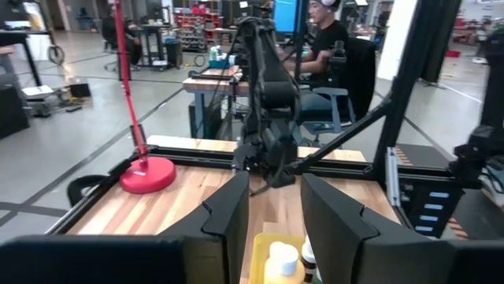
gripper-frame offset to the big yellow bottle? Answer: right 2.6 cm, down 18.3 cm, forward 13.3 cm
